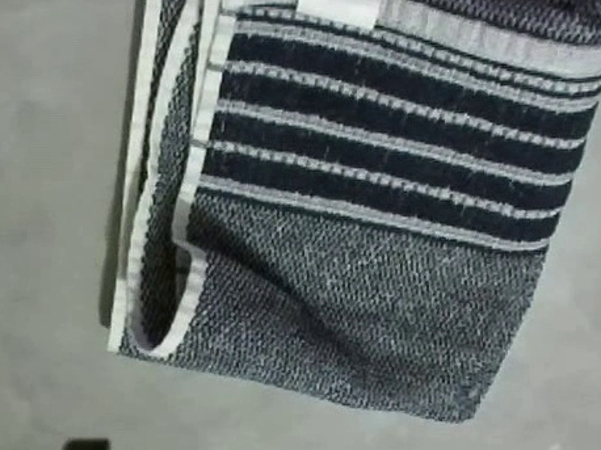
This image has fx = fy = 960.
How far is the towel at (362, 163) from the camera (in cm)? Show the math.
Physical size ~ 21.4 cm
Edges: (131, 118), (564, 204)
Size in pixels = sqrt((564 - 131)**2 + (204 - 118)**2) = 441 px
Distance = focal length * physical size / size in pixels = 960 * 21.4 / 441 = 46.6 cm
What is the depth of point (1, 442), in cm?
60.5
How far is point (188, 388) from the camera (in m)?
0.577
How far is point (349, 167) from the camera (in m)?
0.464
